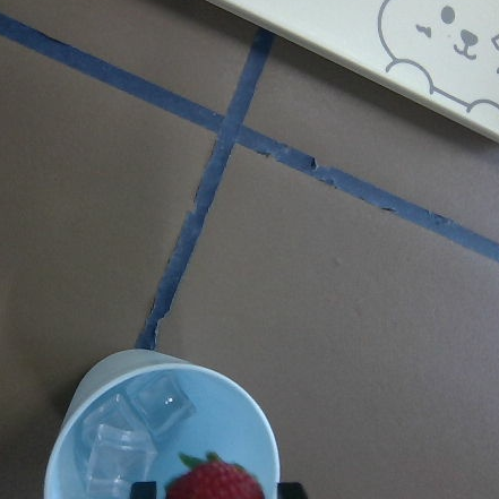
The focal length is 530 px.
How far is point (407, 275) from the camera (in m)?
0.284
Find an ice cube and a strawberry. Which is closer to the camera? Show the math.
Ice cube: pixel (160, 399), depth ≈ 24.1 cm
Strawberry: pixel (212, 479), depth ≈ 16.7 cm
Compare the depths: 16.7 < 24.1
Closer to the camera: strawberry
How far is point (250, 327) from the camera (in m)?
0.263
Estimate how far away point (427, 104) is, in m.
0.282
